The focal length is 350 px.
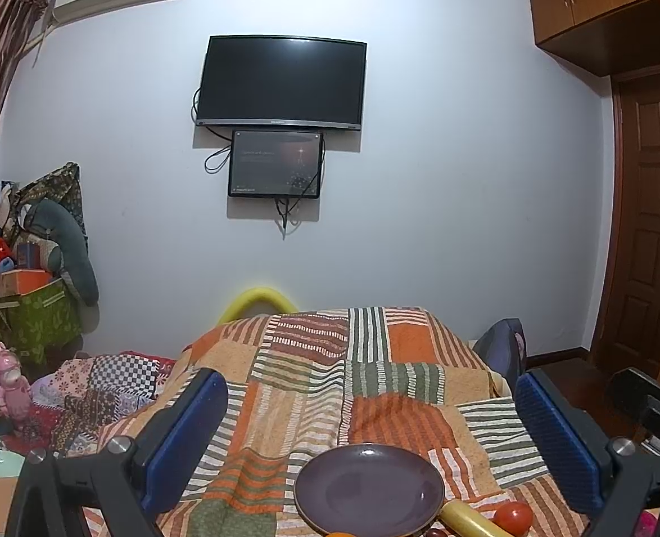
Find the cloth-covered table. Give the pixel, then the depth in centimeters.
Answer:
(315, 360), 73.1 centimeters

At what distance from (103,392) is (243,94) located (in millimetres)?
1229

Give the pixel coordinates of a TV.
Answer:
[281, 81]

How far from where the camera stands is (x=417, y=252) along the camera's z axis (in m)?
1.617

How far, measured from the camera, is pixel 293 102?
1349 millimetres

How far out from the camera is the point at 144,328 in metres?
1.505

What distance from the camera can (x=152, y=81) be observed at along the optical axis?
1298 millimetres

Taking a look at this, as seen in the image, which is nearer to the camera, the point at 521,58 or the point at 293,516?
the point at 293,516

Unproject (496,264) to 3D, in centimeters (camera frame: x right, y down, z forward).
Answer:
(88.4, -2.2, 169.2)

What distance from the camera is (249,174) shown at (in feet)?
4.513

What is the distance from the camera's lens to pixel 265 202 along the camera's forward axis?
58.37 inches

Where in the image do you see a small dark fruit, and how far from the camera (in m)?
(436, 536), 0.282 m

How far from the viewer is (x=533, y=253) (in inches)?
67.46

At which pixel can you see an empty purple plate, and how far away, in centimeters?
(370, 492), 38.0 centimeters

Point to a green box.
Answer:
(28, 315)

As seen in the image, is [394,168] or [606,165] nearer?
[394,168]

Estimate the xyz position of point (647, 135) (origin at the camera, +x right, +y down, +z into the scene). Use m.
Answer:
(1.884, -0.837, 1.305)

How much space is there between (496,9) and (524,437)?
6.932 ft

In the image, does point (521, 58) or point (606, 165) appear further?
point (606, 165)

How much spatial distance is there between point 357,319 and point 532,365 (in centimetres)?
160.1

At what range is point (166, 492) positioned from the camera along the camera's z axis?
0.067 meters

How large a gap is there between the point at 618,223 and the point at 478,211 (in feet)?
3.496
